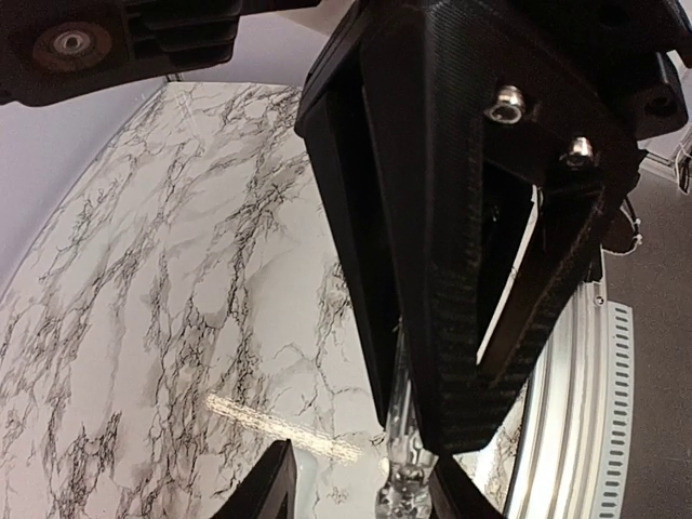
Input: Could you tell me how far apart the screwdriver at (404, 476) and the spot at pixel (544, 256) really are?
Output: 5.5 cm
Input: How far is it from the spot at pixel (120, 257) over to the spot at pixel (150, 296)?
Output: 8.7 cm
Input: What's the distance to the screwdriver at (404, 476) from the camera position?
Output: 6.9 cm
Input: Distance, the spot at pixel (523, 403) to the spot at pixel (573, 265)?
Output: 29.5 cm
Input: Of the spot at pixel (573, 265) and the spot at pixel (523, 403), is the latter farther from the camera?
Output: yes
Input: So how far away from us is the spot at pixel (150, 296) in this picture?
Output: 37.6 cm
